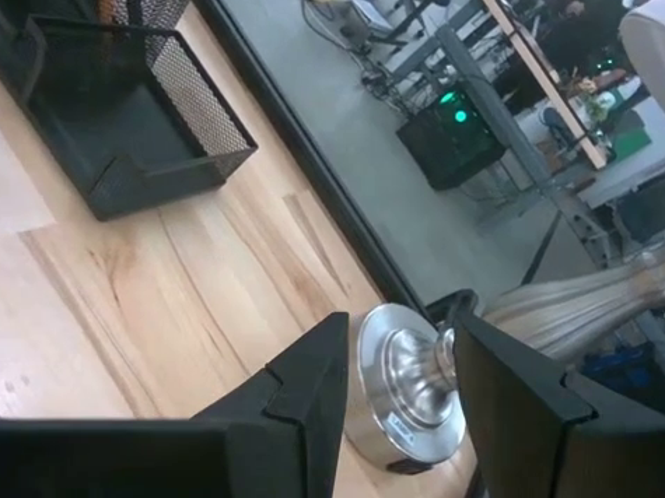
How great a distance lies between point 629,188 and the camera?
4.469 meters

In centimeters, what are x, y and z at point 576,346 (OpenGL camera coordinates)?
(14.6, -5.8, -26.3)

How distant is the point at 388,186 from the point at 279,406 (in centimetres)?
238.7

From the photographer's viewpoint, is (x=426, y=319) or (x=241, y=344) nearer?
(x=241, y=344)

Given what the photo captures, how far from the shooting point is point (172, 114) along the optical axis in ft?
1.160

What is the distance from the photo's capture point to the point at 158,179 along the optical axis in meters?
0.265

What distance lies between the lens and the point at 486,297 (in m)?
2.572

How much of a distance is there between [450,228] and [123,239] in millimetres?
2532

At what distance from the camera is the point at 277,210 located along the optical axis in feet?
1.276

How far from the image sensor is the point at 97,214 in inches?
10.71

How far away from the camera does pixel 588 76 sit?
2.583 m

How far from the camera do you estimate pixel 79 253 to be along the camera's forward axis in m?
0.257

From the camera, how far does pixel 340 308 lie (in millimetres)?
383

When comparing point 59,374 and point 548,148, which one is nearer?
point 59,374

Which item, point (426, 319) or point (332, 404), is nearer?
point (332, 404)

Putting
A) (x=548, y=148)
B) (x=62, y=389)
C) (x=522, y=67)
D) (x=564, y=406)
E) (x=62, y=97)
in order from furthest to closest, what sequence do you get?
(x=548, y=148) → (x=522, y=67) → (x=62, y=97) → (x=62, y=389) → (x=564, y=406)

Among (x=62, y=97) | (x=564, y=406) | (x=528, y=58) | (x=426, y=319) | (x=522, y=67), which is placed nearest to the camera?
(x=564, y=406)

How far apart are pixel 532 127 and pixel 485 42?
0.691 meters

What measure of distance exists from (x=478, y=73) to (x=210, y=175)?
268.2 centimetres

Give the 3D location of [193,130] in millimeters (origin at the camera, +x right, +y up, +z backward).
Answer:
(-105, 90, -351)

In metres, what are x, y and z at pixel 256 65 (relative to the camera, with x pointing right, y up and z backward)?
(-0.072, 0.176, -0.439)

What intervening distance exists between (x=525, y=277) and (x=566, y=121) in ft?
3.775

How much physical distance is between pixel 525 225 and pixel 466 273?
1.470 meters
